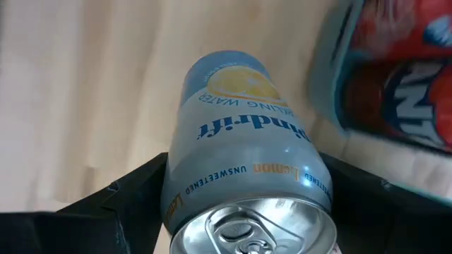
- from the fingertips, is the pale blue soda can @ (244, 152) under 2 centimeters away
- no
